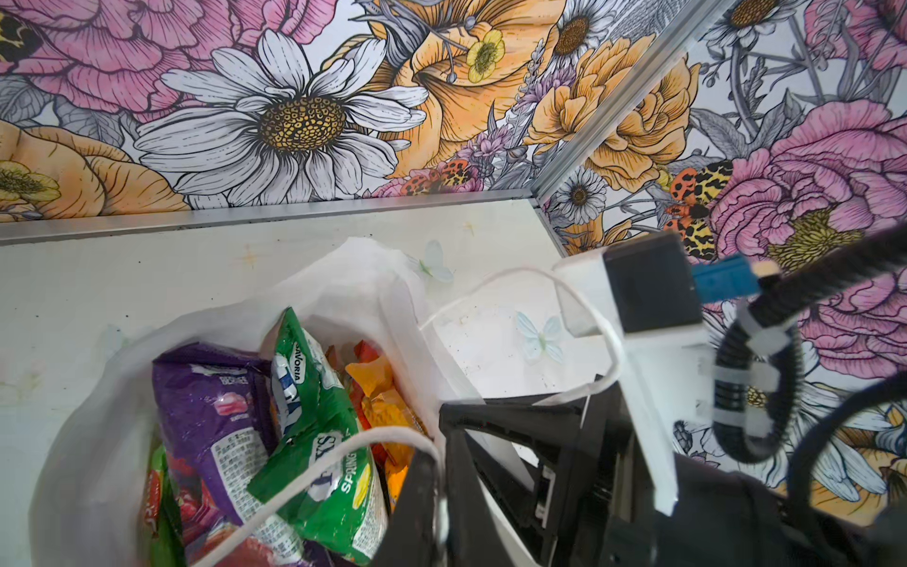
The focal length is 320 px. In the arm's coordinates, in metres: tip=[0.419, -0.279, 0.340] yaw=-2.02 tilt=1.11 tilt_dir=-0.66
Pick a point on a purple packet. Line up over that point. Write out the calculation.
Purple packet: pixel (218, 433)
Going straight down, the gripper lands at: (320, 494)
Offset right in the image ~ -0.080 m
Offset up in the image ~ 0.024 m
Image right, in the arm's axes = (cos(yaw), sin(yaw)) = (cos(-2.02), sin(-2.02)) = (-0.434, -0.901)
Image up, in the arm's axes = (-sin(yaw), cos(yaw)) = (0.901, -0.434)
Move = offset right * image right + offset up * image up = -0.080 * (-0.434, -0.901) + 0.024 * (0.901, -0.434) = (0.056, 0.062) m
Goal = tip + move = (0.419, -0.279) + (0.056, 0.062) = (0.475, -0.217) m
Distance to move = sqrt(0.056**2 + 0.062**2) = 0.084 m
Lined up already (within 0.02 m)? 0.084 >= 0.02, so no
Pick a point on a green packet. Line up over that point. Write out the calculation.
Green packet: pixel (338, 514)
Going straight down, the gripper lands at: (320, 494)
Offset right in the image ~ -0.010 m (measured parallel to the ground, though from here the point appears right of the landing spot)
Offset up in the image ~ -0.014 m
Image right, in the arm's axes = (cos(yaw), sin(yaw)) = (cos(-2.02), sin(-2.02)) = (-0.434, -0.901)
Image up, in the arm's axes = (-sin(yaw), cos(yaw)) = (0.901, -0.434)
Move = offset right * image right + offset up * image up = -0.010 * (-0.434, -0.901) + (-0.014) * (0.901, -0.434) = (-0.008, 0.015) m
Goal = tip + move = (0.419, -0.279) + (-0.008, 0.015) = (0.411, -0.264) m
Distance to move = sqrt((-0.008)**2 + 0.015**2) = 0.017 m
Lined up already (within 0.02 m)? 0.017 < 0.02, so yes
